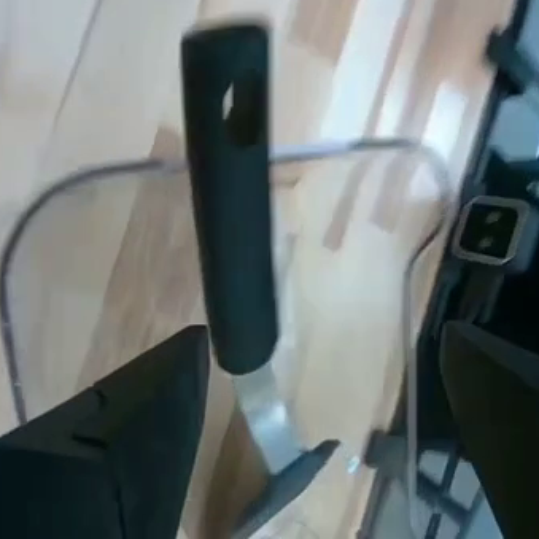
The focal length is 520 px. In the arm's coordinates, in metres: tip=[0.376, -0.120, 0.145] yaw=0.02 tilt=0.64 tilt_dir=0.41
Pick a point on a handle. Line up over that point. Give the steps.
Handle: pixel (232, 205)
Spot straight below the gripper: (235, 311)
Gap right in the picture ~ -0.006 m
Gap up in the picture ~ 0.029 m
Picture right, in the arm's axes = (cos(yaw), sin(yaw)) = (cos(0.02), sin(0.02)) = (1.000, 0.020)
Picture up, in the arm's axes = (-sin(yaw), cos(yaw)) = (-0.020, 1.000)
Move = gap right * picture right + gap up * picture up = -0.006 * (1.000, 0.020) + 0.029 * (-0.020, 1.000) = (-0.007, 0.029) m
New position = tip + move = (0.376, -0.120) + (-0.007, 0.029) = (0.369, -0.091) m
Distance to move = sqrt((-0.007)**2 + 0.029**2) = 0.030 m
Lined up to begin with (within 0.02 m)? 0.030 >= 0.02, so no
